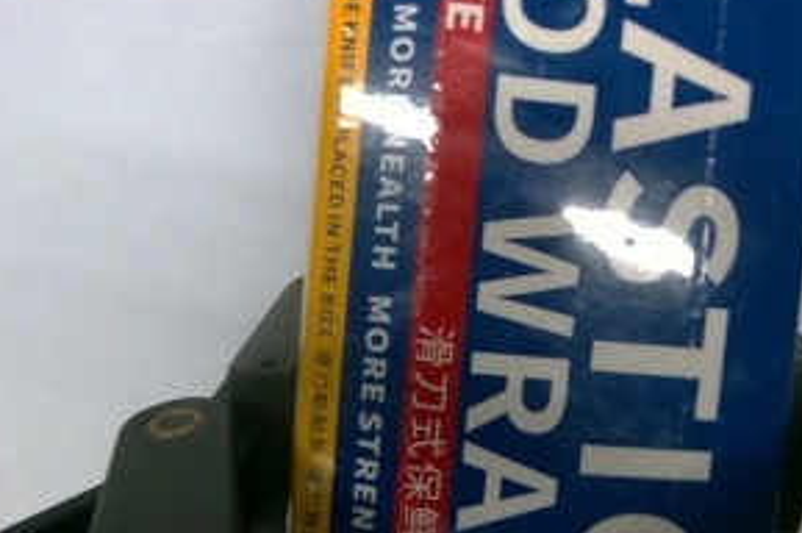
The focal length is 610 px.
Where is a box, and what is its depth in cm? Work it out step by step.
Pixel: (573, 117)
Endpoints: (310, 266), (794, 311)
Size in the image = sqrt((794 - 310)^2 + (311 - 266)^2) = 486 px
Real size: about 5.6 cm
Depth = focal length * real size / size in the image = 610 * 5.6 / 486 = 7.0 cm
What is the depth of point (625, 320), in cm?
6.9
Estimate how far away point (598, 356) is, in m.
0.069
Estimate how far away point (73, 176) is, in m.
0.121
